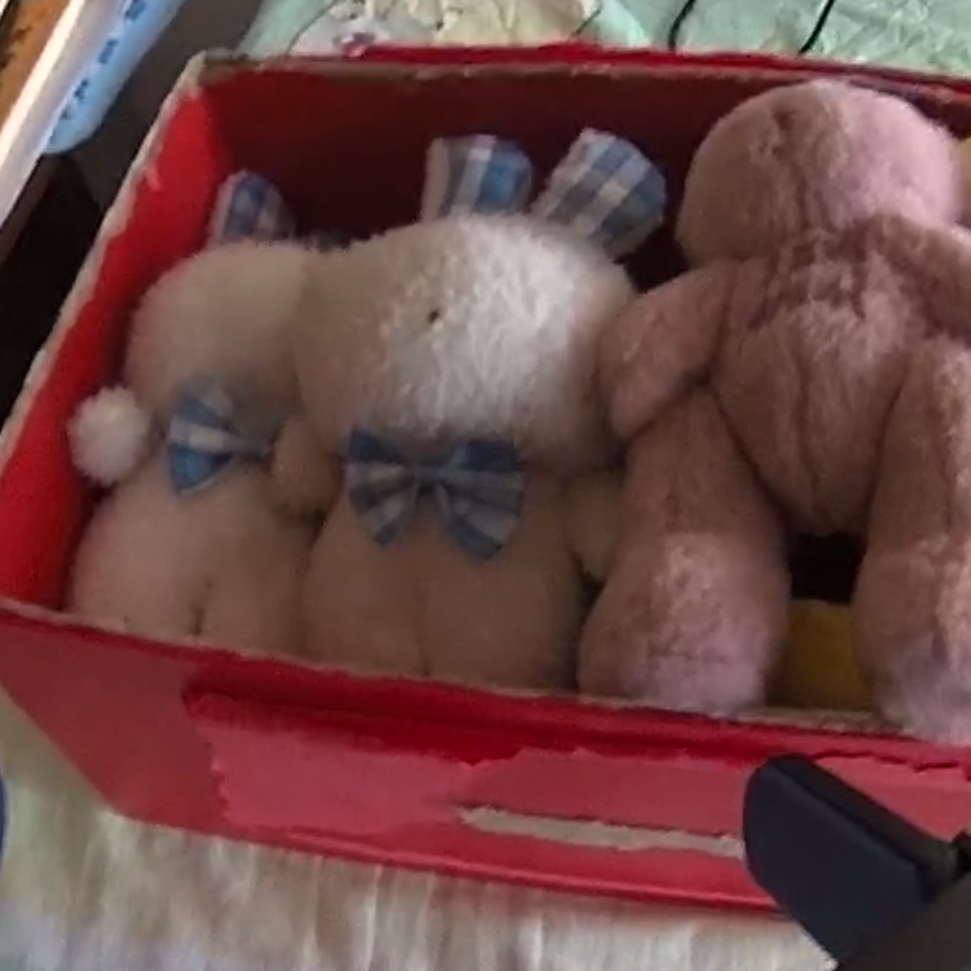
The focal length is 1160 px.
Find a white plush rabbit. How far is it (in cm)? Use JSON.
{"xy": [455, 449], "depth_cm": 24.3}
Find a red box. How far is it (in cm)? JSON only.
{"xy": [207, 768], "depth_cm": 26.3}
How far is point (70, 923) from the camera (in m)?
0.31
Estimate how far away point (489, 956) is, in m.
0.29
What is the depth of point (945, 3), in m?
0.51
